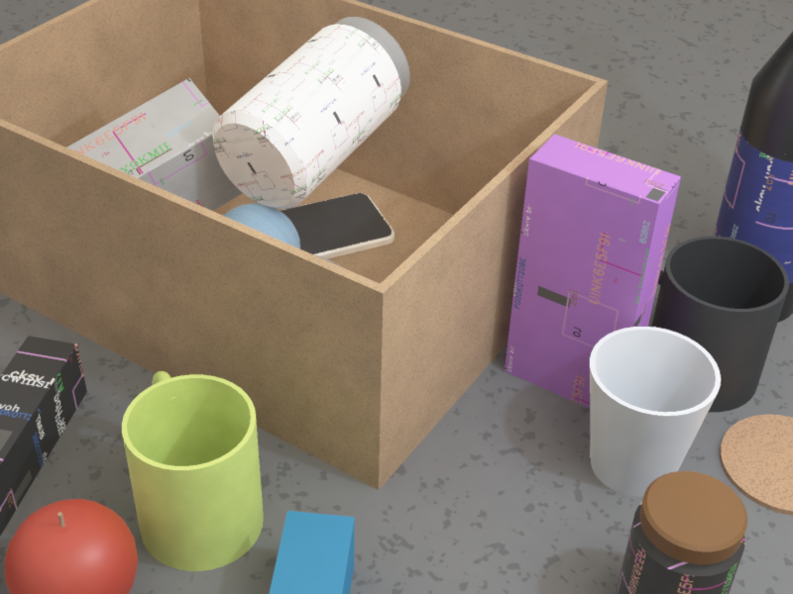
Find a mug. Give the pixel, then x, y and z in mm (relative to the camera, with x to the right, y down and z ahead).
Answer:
(203,496), at (-112, 116, 673)

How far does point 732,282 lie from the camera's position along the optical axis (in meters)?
0.854

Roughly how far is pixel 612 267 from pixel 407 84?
0.773 ft

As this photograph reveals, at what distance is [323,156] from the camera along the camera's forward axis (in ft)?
2.655

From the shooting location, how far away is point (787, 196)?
2.727 ft

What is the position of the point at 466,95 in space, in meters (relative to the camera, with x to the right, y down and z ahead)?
(0.056, -0.162, 0.929)

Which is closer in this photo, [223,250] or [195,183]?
[223,250]

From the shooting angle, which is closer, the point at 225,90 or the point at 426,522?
the point at 426,522

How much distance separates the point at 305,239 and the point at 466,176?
145 millimetres

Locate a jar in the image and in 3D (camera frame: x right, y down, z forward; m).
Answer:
[684,538], at (0.154, 0.129, 0.620)

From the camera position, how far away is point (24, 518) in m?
0.744

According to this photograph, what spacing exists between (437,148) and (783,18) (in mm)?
568

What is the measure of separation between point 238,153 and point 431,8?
22.60 inches

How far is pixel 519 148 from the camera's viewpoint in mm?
928

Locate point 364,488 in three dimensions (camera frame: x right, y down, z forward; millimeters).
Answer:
(-21, 128, 770)

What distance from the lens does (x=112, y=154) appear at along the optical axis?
84.0 centimetres

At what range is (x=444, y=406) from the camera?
2.683 ft

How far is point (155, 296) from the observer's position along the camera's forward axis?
0.794m

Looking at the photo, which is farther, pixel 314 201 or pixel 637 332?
pixel 314 201
